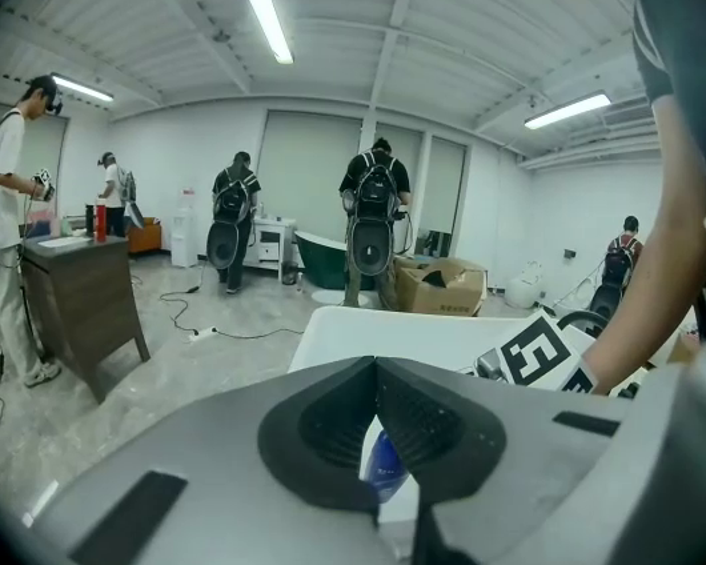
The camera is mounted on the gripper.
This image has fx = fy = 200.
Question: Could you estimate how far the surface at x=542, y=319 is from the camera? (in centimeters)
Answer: Around 13.9 cm

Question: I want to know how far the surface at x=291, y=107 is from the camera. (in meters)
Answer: Around 2.602 m

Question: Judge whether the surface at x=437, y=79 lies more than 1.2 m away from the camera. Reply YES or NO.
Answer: YES

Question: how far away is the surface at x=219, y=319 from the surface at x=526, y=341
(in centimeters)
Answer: Around 217.0 cm

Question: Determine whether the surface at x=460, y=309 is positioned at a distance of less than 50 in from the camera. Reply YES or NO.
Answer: NO

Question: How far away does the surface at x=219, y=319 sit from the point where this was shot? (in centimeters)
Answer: Around 175.8 cm

